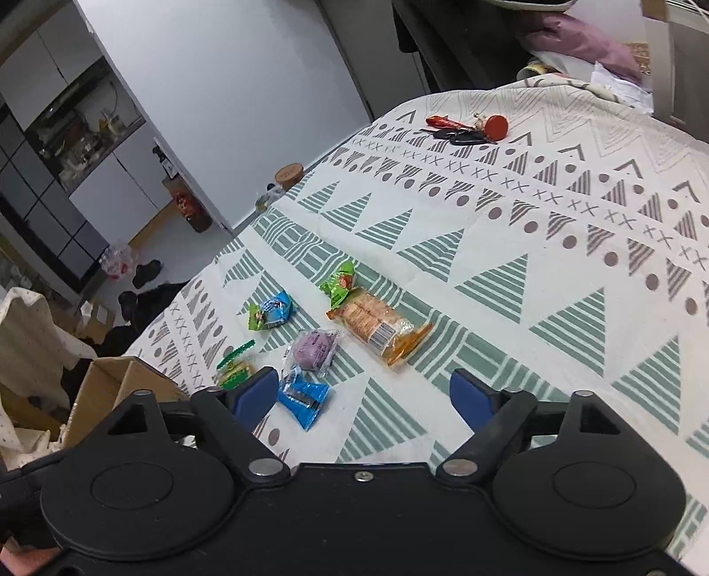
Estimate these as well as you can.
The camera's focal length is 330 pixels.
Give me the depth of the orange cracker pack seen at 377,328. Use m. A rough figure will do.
About 0.28 metres from the camera.
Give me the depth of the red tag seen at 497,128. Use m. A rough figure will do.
About 0.42 metres from the camera.
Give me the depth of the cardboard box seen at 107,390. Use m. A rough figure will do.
About 0.35 metres from the camera.
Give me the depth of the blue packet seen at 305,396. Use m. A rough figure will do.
About 0.27 metres from the camera.
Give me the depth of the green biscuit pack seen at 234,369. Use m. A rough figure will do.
About 0.32 metres from the camera.
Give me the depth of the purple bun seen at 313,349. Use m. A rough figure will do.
About 0.30 metres from the camera.
